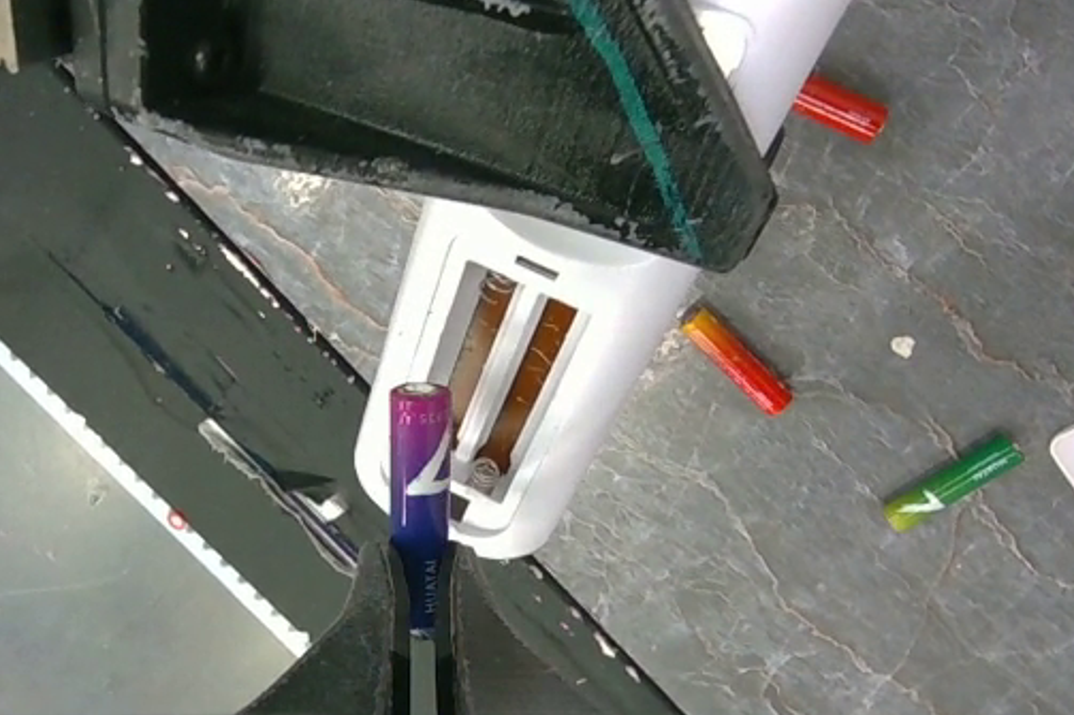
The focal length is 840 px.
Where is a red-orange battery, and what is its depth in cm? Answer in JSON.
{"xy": [712, 336], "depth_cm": 26.7}
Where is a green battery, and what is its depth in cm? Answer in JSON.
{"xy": [998, 453], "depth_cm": 25.6}
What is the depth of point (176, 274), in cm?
32.7
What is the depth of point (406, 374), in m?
0.149
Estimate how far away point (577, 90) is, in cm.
10.0
